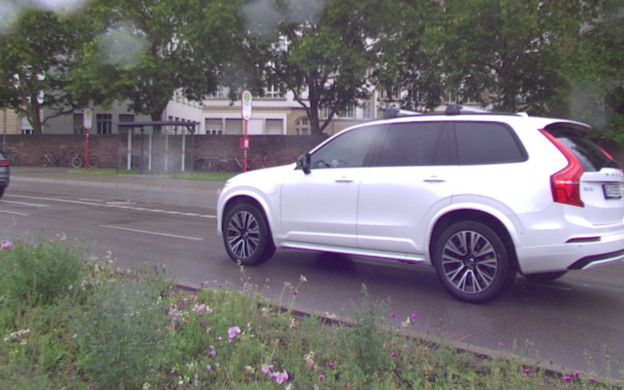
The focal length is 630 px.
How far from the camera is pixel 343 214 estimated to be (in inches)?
265

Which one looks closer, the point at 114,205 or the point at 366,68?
the point at 114,205

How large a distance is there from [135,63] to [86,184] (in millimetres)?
8029

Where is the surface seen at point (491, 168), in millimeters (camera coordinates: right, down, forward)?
(1636, -239, 5744)

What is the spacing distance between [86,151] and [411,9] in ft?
76.1

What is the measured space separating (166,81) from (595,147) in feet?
127

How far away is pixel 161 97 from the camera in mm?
39025

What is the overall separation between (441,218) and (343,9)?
26.3 m

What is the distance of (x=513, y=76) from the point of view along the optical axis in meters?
35.4

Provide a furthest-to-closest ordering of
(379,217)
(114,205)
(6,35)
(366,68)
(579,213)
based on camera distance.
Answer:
(6,35), (366,68), (114,205), (379,217), (579,213)

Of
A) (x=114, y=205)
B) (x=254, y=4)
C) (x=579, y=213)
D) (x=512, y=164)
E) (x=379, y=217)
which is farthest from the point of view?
(x=254, y=4)

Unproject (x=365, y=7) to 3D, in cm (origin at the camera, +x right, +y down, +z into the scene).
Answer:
(251, -855, 2897)

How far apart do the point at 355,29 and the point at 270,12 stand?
15.4ft

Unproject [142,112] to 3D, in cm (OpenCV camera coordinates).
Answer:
(-1242, -594, 4651)

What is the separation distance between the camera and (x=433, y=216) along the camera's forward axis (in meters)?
6.04

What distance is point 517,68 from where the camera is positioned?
113 feet

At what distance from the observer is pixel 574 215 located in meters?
5.27

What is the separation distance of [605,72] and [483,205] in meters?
30.7

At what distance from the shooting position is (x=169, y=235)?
11198 millimetres

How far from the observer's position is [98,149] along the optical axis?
138 feet

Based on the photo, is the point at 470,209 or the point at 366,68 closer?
the point at 470,209

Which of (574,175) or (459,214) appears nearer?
(574,175)

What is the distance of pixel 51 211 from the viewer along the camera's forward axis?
644 inches
